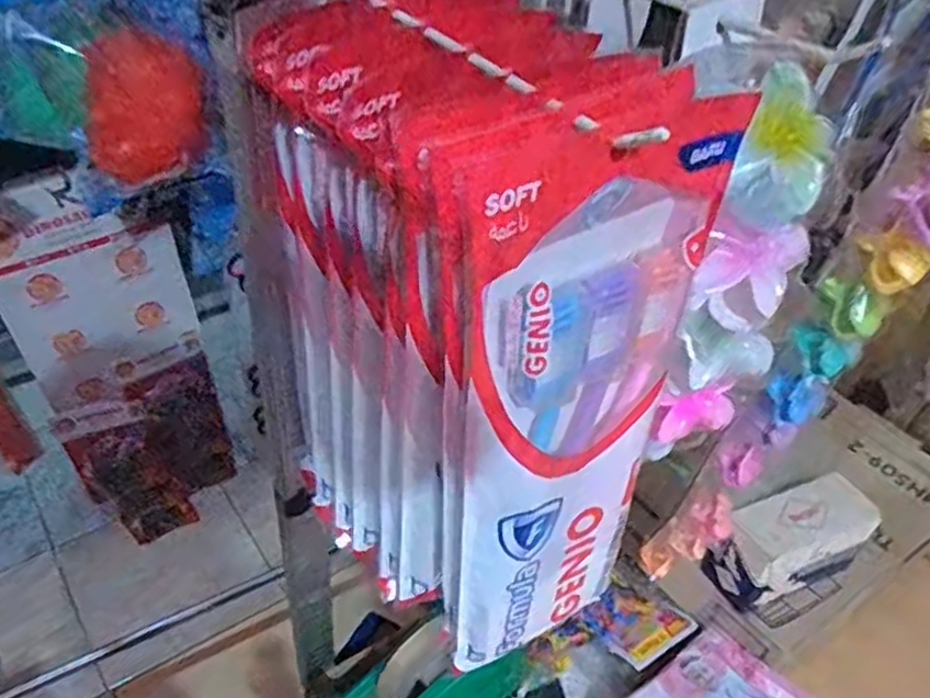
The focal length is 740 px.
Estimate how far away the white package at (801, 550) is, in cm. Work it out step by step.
Edges: (708, 578), (872, 501)
Real size ~ 14.9 cm
Apparent size = sqrt((872 - 708)**2 + (578 - 501)**2) = 181 px
Distance from the camera = focal length * real size / apparent size = 740 * 14.9 / 181 = 60.9 cm
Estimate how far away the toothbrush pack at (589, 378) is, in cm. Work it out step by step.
Edges: (534, 124), (551, 632)
Real size ~ 18.8 cm
Apparent size = sqrt((551 - 534)**2 + (632 - 124)**2) = 508 px
Distance from the camera = focal length * real size / apparent size = 740 * 18.8 / 508 = 27.4 cm
